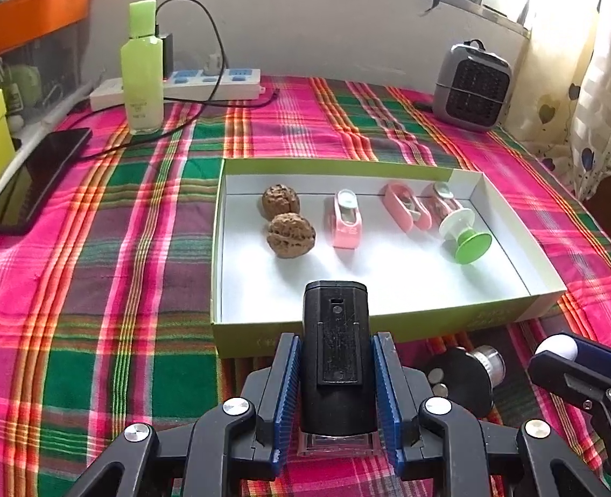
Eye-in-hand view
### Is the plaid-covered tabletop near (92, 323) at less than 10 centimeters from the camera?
no

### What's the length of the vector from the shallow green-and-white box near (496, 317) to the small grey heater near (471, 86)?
38.5 centimeters

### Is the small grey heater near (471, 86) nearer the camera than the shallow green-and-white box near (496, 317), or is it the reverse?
the shallow green-and-white box

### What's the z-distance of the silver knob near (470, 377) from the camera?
14.7 centimeters

